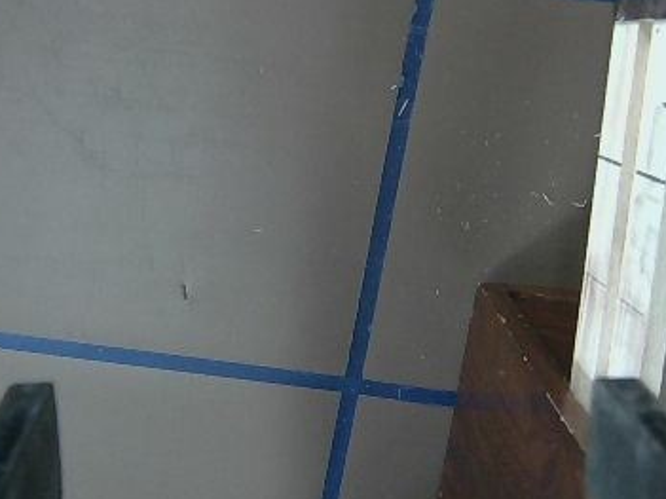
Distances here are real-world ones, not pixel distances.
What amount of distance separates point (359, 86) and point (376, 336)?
0.467 feet

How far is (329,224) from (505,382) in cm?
12.2

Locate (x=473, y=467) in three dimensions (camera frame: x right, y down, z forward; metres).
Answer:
(0.073, 0.114, 0.484)

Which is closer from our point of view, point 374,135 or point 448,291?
point 374,135

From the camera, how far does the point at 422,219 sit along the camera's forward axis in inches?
19.18

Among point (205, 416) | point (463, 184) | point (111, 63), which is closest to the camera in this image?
point (111, 63)

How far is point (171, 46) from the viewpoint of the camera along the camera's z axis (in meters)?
0.447

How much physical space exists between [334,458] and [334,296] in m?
0.101

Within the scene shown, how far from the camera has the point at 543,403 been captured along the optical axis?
1.287 ft

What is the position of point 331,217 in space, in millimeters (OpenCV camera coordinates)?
(-1, -18, 483)

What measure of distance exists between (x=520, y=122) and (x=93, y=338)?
0.861 ft

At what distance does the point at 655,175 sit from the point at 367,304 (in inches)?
8.24

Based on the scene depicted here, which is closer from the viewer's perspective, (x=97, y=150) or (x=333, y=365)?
(x=97, y=150)

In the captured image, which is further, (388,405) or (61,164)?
(388,405)

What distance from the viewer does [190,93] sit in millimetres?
456

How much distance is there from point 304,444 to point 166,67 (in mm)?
232

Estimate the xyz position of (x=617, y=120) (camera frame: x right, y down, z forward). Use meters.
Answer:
(0.112, -0.051, 0.358)

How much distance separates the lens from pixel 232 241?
0.484 m

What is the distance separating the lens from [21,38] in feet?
1.443

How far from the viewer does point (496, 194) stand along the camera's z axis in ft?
1.593

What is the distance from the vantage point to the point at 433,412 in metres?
0.527

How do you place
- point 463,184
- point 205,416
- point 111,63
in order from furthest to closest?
point 205,416 → point 463,184 → point 111,63

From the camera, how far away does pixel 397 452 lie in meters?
0.534
